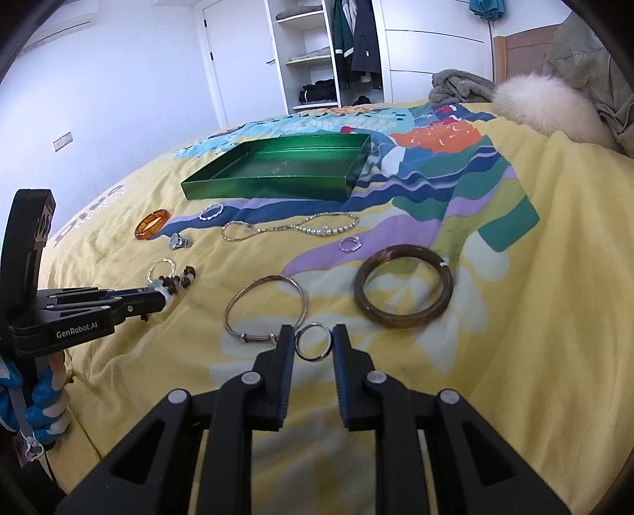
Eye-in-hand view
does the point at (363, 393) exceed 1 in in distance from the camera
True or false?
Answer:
true
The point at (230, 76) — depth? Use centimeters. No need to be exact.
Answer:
185 cm
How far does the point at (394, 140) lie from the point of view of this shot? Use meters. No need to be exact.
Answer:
0.40 m
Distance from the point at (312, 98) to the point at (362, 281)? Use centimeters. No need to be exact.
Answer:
186 cm
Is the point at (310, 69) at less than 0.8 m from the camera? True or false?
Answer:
false
